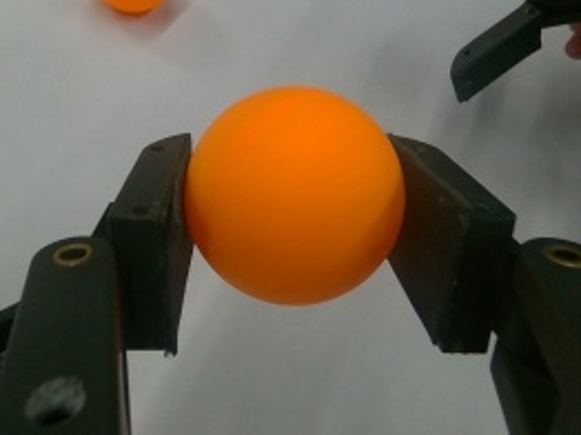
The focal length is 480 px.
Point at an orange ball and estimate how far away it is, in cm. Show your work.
Location: (293, 178)
Edge pixels: (218, 118), (372, 272)
Span in pixels = sqrt((372 - 218)**2 + (272 - 118)**2) = 218 px
True span ~ 4.0 cm
Distance from the camera = focal length * true span / span in pixels = 480 * 4.0 / 218 = 8.8 cm
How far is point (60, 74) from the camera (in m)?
0.207
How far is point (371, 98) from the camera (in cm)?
23.2
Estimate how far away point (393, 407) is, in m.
0.161
